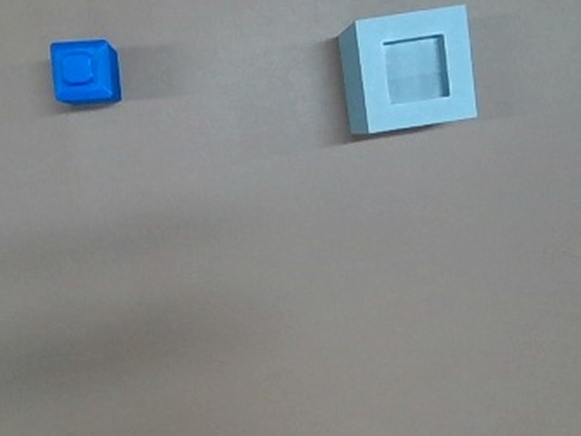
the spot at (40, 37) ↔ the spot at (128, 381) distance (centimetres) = 32.6
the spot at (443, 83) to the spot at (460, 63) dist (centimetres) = 2.1
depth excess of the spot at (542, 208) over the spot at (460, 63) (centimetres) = 10.0
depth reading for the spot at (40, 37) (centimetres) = 58.6
